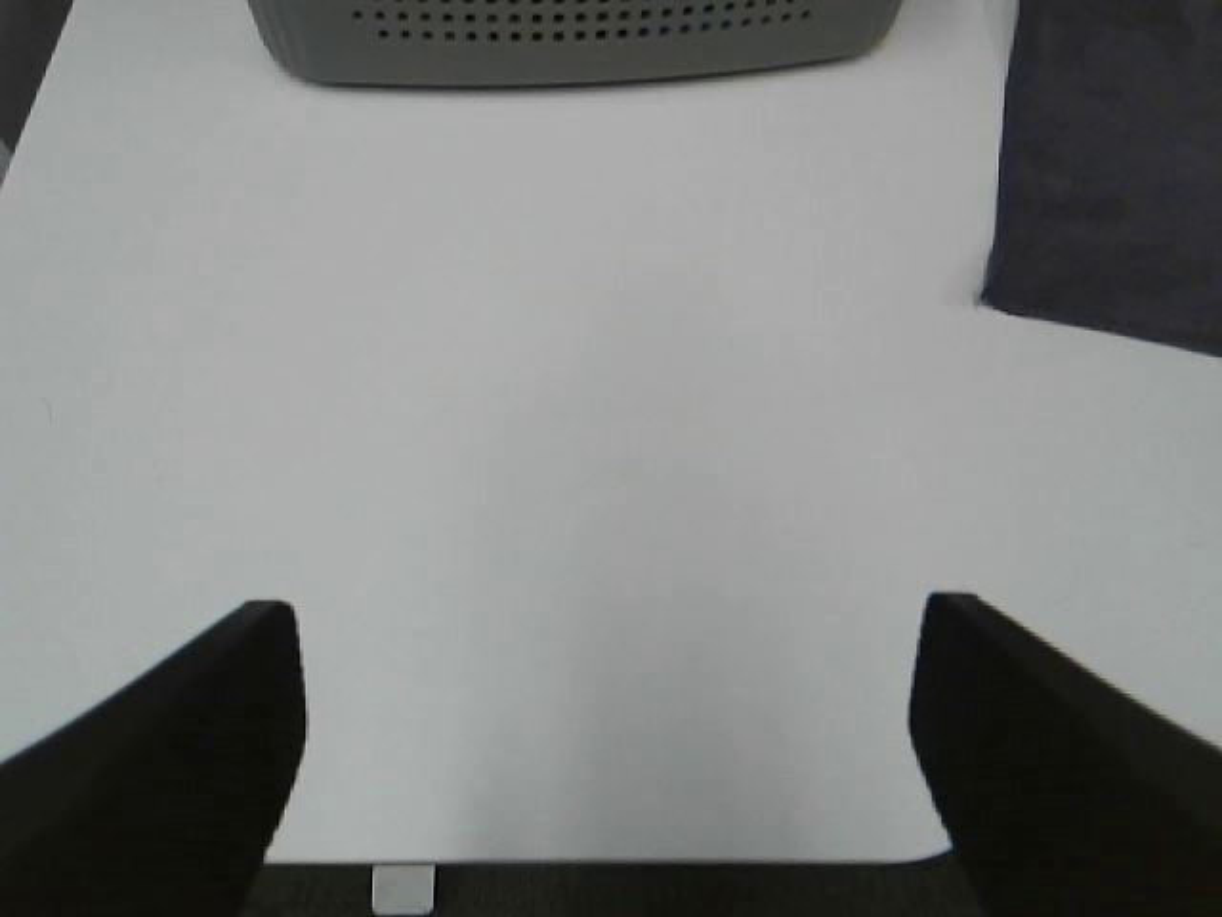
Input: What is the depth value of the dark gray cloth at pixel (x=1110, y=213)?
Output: Roughly 464 mm.
